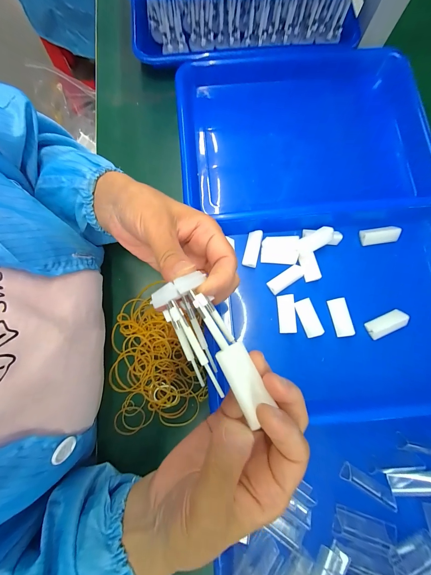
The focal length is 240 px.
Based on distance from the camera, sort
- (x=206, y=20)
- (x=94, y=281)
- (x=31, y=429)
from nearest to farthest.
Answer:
1. (x=31, y=429)
2. (x=94, y=281)
3. (x=206, y=20)

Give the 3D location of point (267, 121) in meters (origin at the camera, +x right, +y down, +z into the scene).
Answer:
(0.085, -0.271, 0.392)

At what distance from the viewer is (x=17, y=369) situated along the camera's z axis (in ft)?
0.560

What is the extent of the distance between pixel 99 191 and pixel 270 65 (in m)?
0.329

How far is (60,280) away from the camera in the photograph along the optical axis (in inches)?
7.92

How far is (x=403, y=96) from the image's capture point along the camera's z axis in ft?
1.124

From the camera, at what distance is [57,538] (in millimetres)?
206

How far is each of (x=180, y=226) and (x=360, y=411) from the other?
10.50 inches

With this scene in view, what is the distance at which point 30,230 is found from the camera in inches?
7.25

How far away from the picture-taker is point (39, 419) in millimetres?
175

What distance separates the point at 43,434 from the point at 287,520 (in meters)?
0.261

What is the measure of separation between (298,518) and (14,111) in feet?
1.616

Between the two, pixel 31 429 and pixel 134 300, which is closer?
pixel 31 429

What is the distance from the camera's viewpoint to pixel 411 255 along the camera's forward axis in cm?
31.3

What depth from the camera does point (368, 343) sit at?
290 millimetres

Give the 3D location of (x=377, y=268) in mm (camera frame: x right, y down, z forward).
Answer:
(213, -25, 315)

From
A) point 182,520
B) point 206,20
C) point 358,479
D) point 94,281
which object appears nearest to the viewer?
point 182,520

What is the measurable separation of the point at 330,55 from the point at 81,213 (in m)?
0.419

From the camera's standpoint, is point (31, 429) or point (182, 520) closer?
point (182, 520)

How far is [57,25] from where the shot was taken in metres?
0.842

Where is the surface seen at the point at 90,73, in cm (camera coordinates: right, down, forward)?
(-63.7, -109.2, 122.5)

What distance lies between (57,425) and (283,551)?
25.5 cm

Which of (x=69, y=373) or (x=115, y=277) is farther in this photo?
(x=115, y=277)
